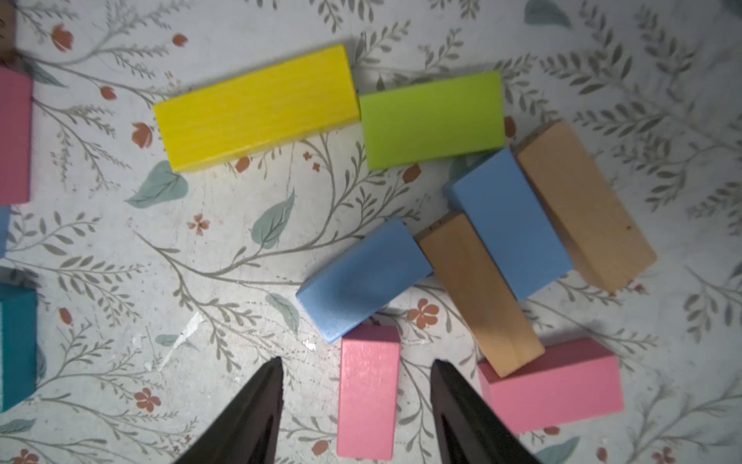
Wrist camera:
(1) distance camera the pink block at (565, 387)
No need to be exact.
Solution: I'd say 0.13 meters.
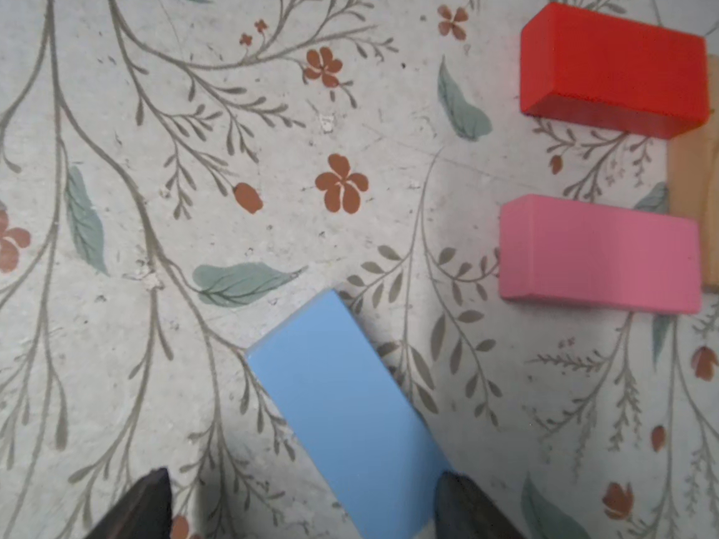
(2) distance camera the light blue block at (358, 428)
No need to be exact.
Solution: I'd say 0.10 meters.
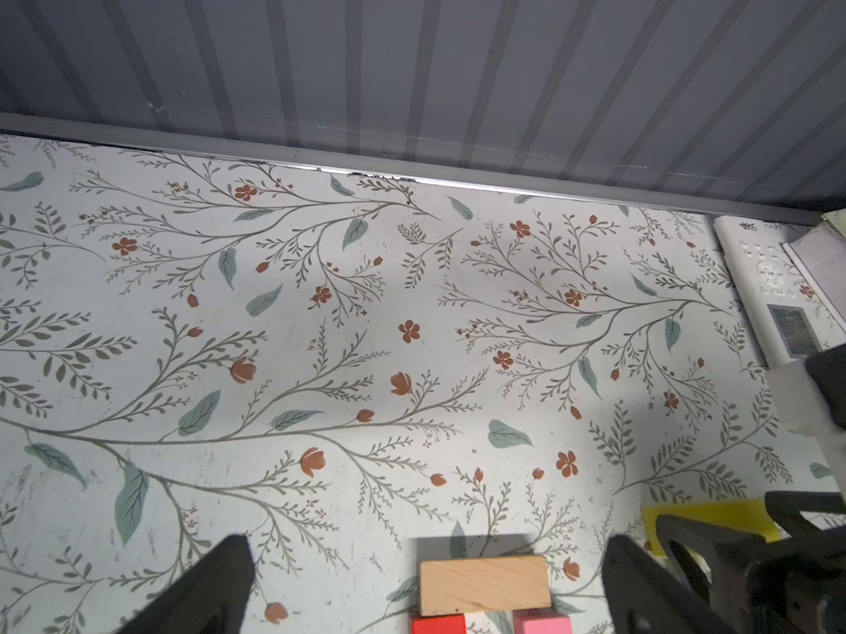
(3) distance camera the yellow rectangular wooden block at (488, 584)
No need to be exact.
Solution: I'd say 0.21 meters.
